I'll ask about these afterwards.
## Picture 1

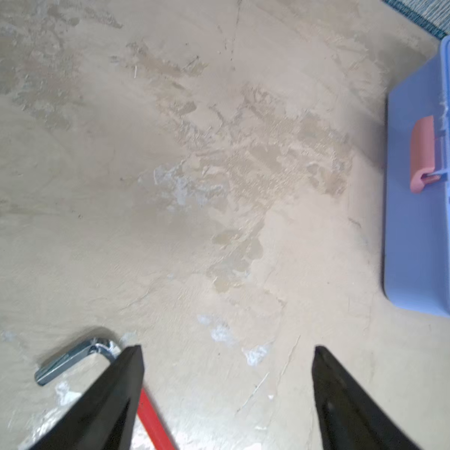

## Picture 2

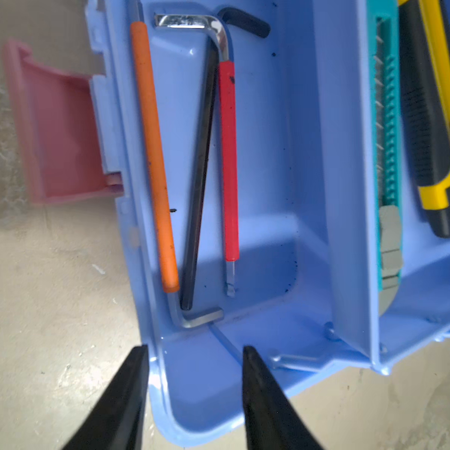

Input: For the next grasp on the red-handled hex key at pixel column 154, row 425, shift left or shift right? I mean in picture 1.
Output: I'm going with left.
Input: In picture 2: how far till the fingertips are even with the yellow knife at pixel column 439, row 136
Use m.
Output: 0.078 m more.
